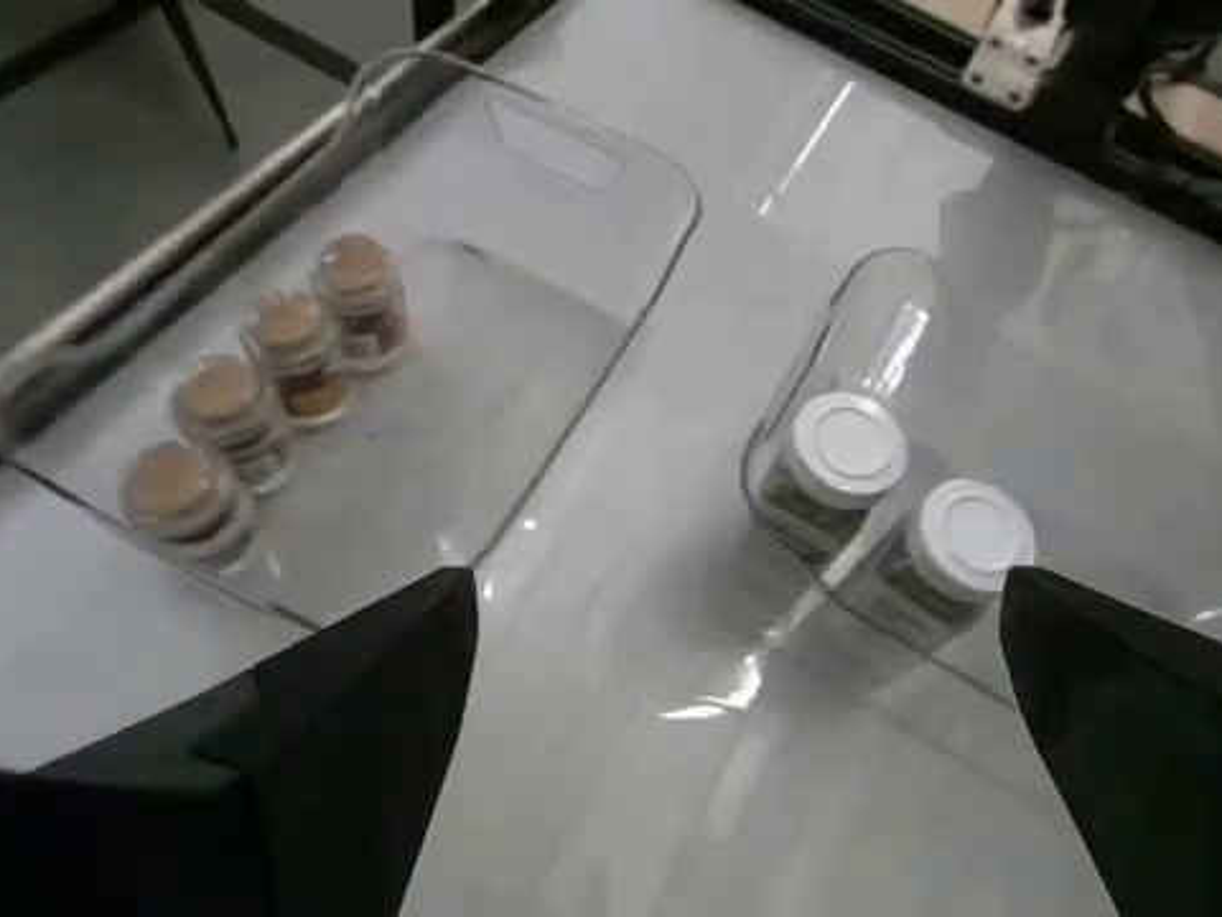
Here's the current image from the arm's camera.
A gripper closing on the white-capped jar @ (925,584) needs an opening of about 4 centimeters.
In reality, the white-lidded spice jar @ (846,454) is 4 centimeters wide.
The longest side of the white-capped jar @ (925,584) is approximately 7 centimeters.
The real-world length of the white-lidded spice jar @ (846,454) comes to approximately 7 centimeters.
